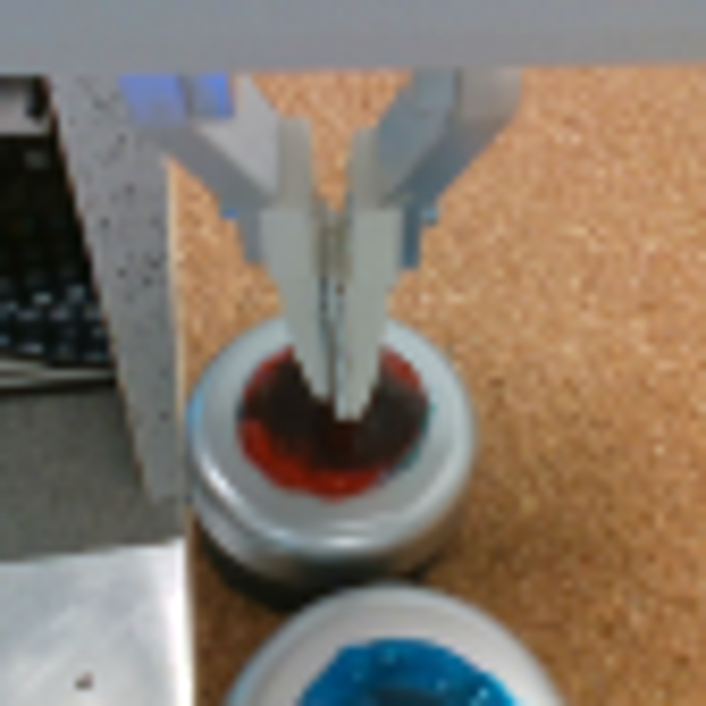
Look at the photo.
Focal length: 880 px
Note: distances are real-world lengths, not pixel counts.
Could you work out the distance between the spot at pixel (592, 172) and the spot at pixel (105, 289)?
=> 1018 millimeters
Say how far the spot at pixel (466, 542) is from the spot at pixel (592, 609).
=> 33 millimeters
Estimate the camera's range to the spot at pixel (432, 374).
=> 206 millimeters
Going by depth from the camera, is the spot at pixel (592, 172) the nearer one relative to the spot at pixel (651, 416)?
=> No
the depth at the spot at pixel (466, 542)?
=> 221 millimeters
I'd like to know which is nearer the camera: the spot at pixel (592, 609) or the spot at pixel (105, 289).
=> The spot at pixel (592, 609)
